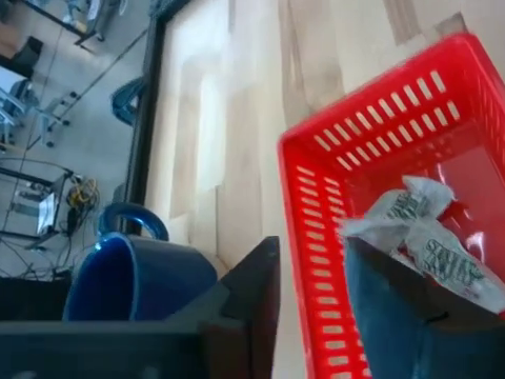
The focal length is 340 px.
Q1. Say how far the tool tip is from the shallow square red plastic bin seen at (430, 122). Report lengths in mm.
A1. 126 mm

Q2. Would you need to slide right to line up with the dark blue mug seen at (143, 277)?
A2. no

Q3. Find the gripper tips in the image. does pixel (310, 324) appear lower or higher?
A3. lower

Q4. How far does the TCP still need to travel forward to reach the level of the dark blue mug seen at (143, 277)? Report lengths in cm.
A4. 8.2 cm

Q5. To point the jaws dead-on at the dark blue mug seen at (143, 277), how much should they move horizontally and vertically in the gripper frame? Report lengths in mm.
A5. 96 mm to the left, then 65 mm down

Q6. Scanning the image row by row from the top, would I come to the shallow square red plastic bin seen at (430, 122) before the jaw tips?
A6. yes

